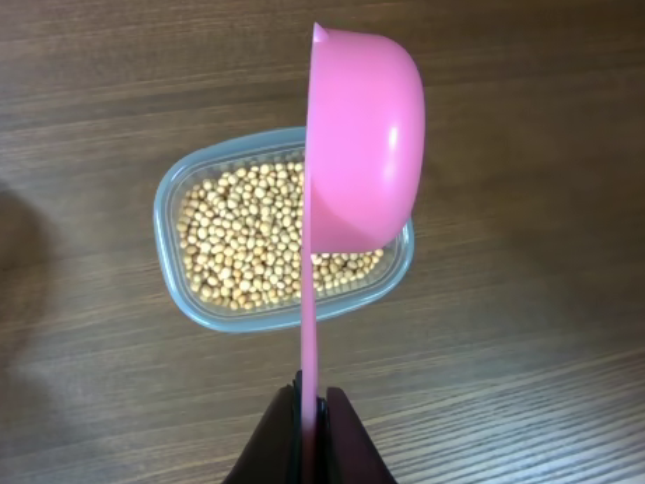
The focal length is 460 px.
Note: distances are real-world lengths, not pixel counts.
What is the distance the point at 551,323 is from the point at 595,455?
0.121m

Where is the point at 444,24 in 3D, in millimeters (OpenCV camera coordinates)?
(104, -186, 389)

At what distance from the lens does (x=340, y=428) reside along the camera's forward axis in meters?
0.073

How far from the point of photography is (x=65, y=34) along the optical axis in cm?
33.7

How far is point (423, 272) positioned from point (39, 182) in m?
0.304

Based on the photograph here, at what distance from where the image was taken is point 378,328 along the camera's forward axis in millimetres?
368

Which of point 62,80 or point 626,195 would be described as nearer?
point 62,80

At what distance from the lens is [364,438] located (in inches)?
2.76

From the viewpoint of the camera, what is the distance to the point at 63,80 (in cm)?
33.5

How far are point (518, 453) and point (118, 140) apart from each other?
412 millimetres

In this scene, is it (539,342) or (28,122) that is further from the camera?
(539,342)

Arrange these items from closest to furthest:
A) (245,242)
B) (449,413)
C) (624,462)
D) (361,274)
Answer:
(245,242)
(361,274)
(449,413)
(624,462)

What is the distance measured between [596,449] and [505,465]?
0.282 ft

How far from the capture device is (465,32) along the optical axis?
392mm

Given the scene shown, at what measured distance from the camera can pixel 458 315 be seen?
379mm

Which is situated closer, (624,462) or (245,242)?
(245,242)

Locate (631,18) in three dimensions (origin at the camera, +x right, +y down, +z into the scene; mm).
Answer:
(285, -206, 421)

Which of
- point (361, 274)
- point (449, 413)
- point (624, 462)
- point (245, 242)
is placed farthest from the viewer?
point (624, 462)

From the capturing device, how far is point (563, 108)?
40.5 centimetres

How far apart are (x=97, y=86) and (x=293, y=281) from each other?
0.213 meters

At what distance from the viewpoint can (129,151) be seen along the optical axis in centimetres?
34.1

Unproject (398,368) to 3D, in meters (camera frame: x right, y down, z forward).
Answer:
(0.061, 0.103, 0.369)

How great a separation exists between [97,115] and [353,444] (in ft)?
1.134
